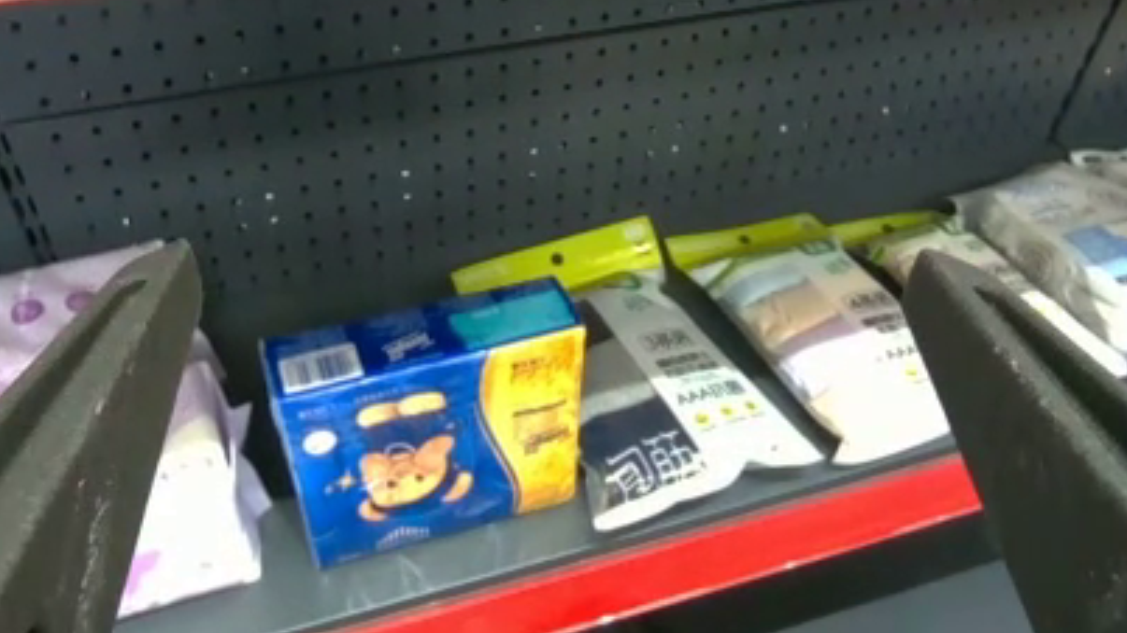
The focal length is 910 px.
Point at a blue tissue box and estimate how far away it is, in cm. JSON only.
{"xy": [424, 415], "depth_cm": 46.6}
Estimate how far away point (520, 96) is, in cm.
64.6
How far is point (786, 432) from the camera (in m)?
0.561
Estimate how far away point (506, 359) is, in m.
0.462
